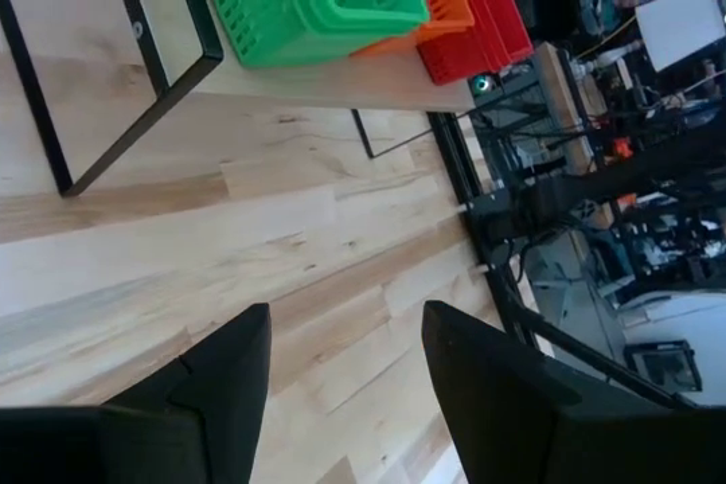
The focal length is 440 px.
| claw alignment to the orange basket located at (453, 20) (metres) | right: 0.098 / up: 0.103 |
| TCP correction for the red basket located at (461, 54) (metres) | right: 0.131 / up: 0.085 |
| the orange basket located at (453, 20) camera distance (metres) | 0.320 |
| the red basket located at (461, 54) depth along approach from fingertips (metres) | 0.338 |
